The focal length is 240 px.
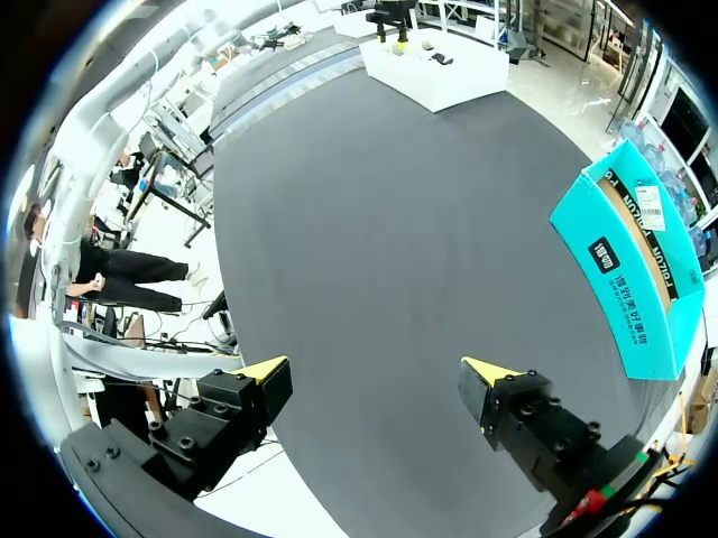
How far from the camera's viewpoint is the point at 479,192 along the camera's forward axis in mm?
412

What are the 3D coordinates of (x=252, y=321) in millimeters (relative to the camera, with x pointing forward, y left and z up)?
(444, 260, -96)

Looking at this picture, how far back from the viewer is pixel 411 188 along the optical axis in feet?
1.459

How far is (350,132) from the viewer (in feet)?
1.756

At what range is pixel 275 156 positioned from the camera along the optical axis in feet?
1.902

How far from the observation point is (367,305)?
400 mm

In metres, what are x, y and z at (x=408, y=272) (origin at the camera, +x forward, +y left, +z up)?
(0.399, -0.056, 0.005)

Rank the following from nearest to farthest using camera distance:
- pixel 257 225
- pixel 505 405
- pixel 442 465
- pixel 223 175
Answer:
1. pixel 505 405
2. pixel 442 465
3. pixel 257 225
4. pixel 223 175

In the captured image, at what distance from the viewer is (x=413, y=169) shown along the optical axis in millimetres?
457

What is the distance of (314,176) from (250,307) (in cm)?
33.5

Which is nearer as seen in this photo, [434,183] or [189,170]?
[434,183]

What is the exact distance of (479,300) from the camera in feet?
1.181

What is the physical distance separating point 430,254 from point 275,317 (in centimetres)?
31.9

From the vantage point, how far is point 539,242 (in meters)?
0.359

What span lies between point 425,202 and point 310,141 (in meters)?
0.385

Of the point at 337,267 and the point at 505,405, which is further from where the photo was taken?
the point at 337,267

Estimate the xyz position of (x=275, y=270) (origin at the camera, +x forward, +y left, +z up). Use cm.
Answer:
(46.3, 21.1, 1.1)

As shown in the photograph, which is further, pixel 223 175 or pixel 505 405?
pixel 223 175

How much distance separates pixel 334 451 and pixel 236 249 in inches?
19.79

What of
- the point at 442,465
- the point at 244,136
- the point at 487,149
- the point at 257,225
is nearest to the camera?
the point at 442,465

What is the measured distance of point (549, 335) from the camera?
0.314m

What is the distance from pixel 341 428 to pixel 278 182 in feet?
1.898

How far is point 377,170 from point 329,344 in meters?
0.368
